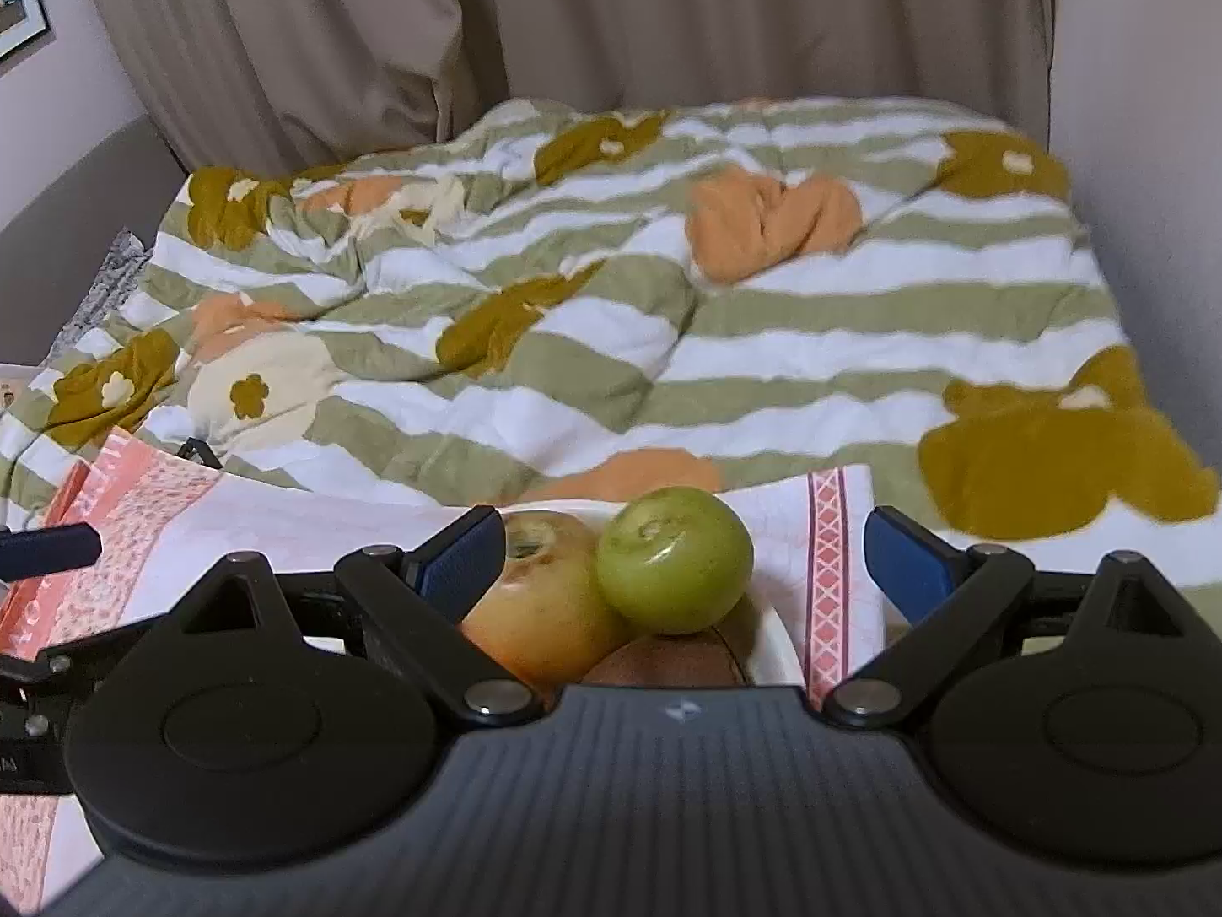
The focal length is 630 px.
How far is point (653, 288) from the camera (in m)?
0.666
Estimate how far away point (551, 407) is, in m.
0.562
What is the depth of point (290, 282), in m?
0.863
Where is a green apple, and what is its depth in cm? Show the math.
Location: (673, 556)
Opposite edges: (623, 508), (727, 613)
Size in pixels = sqrt((727 - 623)**2 + (613 - 508)**2) = 148 px
Physical size ~ 4.9 cm
Distance = focal length * physical size / size in pixels = 630 * 4.9 / 148 = 20.9 cm
